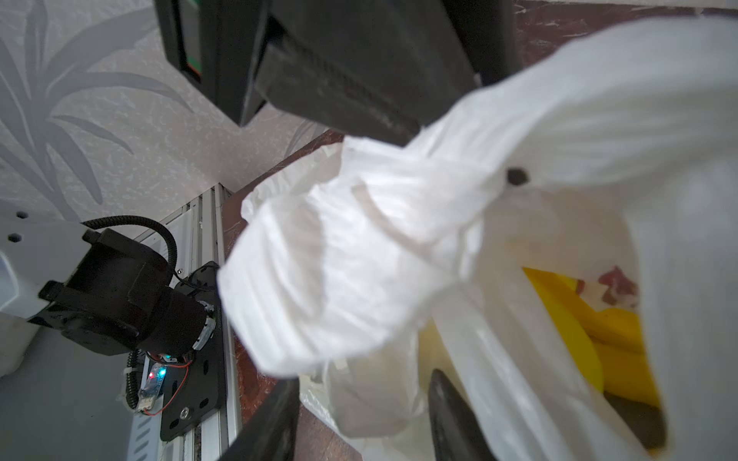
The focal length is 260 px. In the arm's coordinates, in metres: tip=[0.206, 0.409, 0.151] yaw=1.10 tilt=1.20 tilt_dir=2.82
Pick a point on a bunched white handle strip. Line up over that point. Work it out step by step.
Bunched white handle strip: pixel (359, 247)
Where the gripper would land: (362, 379)
Gap right in the picture ≈ 0.024 m
Gap up in the picture ≈ 0.006 m
Picture right, in the arm's axes = (cos(yaw), sin(yaw)) = (cos(1.10), sin(1.10)) = (0.454, 0.891)
Picture up, in the arm's axes = (-sin(yaw), cos(yaw)) = (-0.891, 0.454)
Move = gap right · picture right + gap up · picture up = 0.024 · (0.454, 0.891) + 0.006 · (-0.891, 0.454) = (0.006, 0.024) m
Target = tip + move = (0.206, 0.409) + (0.006, 0.024) = (0.212, 0.433) m
Distance to move = √(0.006² + 0.024²) = 0.025 m
Lined up already (within 0.02 m)? 0.025 ≥ 0.02, so no
